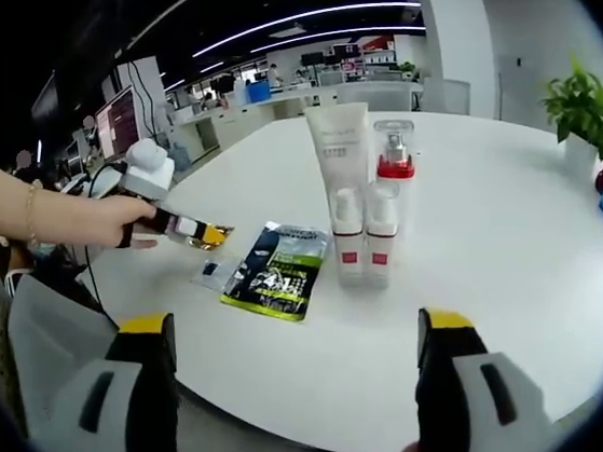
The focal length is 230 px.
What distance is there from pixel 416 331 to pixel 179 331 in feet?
0.898

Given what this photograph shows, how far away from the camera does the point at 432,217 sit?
315 mm

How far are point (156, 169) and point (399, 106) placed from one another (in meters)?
1.174

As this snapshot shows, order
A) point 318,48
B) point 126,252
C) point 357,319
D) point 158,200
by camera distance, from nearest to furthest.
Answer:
1. point 357,319
2. point 158,200
3. point 126,252
4. point 318,48

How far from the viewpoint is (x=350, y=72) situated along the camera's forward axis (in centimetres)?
367.2

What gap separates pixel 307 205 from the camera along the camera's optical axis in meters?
0.409

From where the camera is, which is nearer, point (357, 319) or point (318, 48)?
point (357, 319)

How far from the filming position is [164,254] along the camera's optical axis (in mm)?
374

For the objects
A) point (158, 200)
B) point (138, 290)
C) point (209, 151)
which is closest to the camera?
point (158, 200)

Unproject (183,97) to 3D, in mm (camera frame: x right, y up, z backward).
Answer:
(-2924, 3162, -4427)

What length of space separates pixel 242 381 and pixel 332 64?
17.473 feet

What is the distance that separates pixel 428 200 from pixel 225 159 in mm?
665

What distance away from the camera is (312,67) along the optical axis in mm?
4364

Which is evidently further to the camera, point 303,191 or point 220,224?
point 303,191

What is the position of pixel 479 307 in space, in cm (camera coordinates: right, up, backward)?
(19.7, -9.4, -18.2)

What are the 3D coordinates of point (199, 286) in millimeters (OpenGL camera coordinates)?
(-147, -89, -296)

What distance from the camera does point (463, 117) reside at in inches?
30.15

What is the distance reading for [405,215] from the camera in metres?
0.219

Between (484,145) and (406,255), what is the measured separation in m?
0.566

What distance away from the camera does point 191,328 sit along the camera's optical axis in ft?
0.784

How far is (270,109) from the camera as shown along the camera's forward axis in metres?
2.642

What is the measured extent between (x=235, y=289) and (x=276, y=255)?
7.5cm
